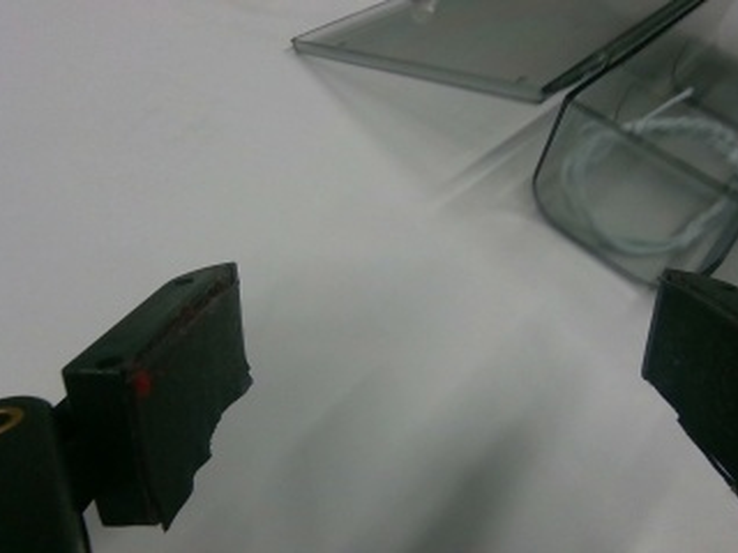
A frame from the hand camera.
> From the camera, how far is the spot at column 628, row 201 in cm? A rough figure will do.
Around 17 cm.
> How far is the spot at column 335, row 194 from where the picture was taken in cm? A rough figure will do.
Around 17 cm.
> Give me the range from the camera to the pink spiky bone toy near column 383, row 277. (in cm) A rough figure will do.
There isn't a pink spiky bone toy in this view.
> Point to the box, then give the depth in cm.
column 706, row 148, 20 cm
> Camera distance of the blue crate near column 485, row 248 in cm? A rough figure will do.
The camera can't see the blue crate from here.
